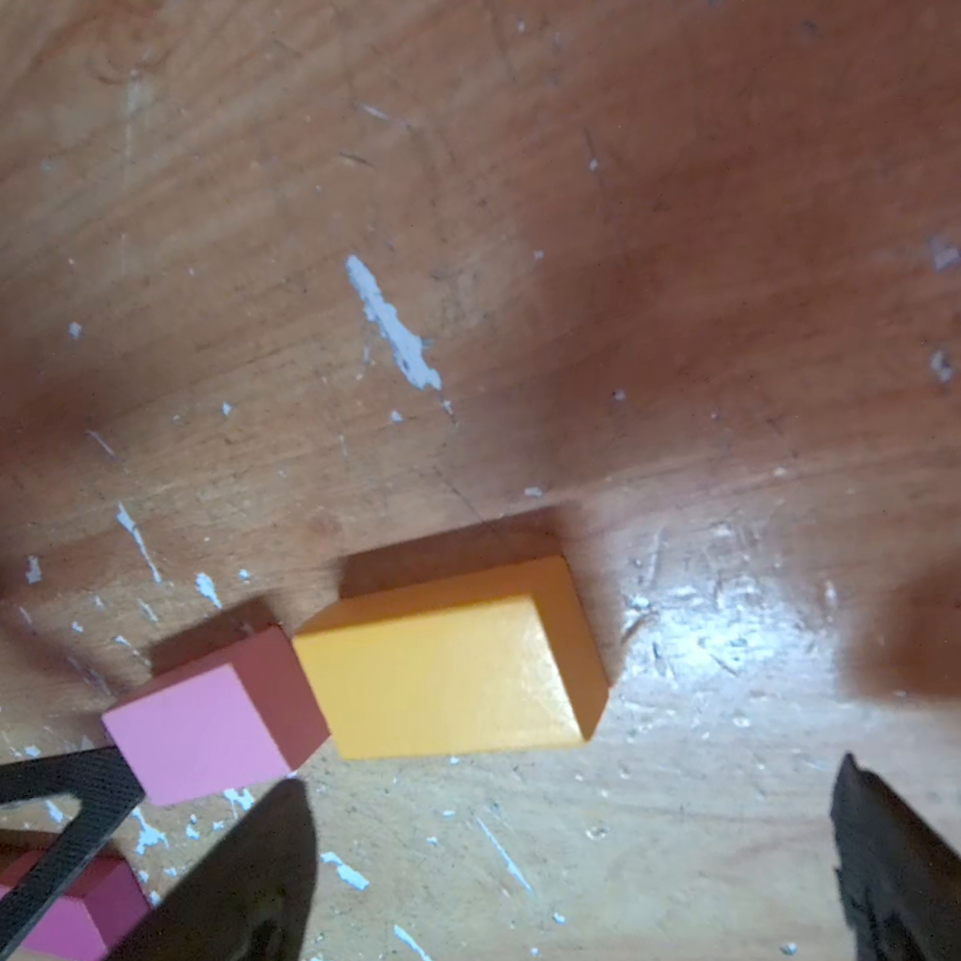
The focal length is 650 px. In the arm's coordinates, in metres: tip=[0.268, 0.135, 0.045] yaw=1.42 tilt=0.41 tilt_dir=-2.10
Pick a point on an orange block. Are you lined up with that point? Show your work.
Orange block: at (452, 659)
Going straight down, the gripper lands at: (652, 667)
Error right in the image ~ -0.033 m
Error up in the image ~ 0.005 m
Image right, in the arm's axes = (cos(yaw), sin(yaw)) = (cos(1.42), sin(1.42)) = (0.150, 0.989)
Image up, in the arm's axes = (-sin(yaw), cos(yaw)) = (-0.989, 0.150)
Move = error right * image right + error up * image up = -0.033 * (0.150, 0.989) + 0.005 * (-0.989, 0.150) = (-0.010, -0.032) m
Goal = tip + move = (0.268, 0.135) + (-0.010, -0.032) = (0.258, 0.103) m
Length of the move = sqrt((-0.010)**2 + (-0.032)**2) = 0.034 m
Lined up (within 0.02 m)? 0.034 >= 0.02, so no
